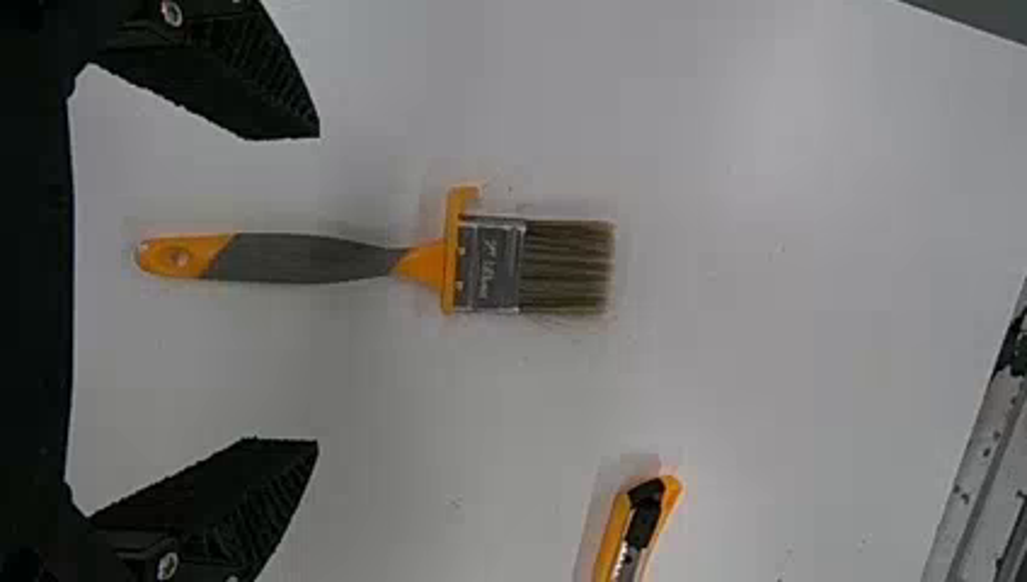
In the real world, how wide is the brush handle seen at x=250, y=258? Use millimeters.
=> About 23 millimeters, judging by the image.
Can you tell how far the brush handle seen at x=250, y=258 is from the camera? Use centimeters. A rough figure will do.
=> Around 24 centimeters.
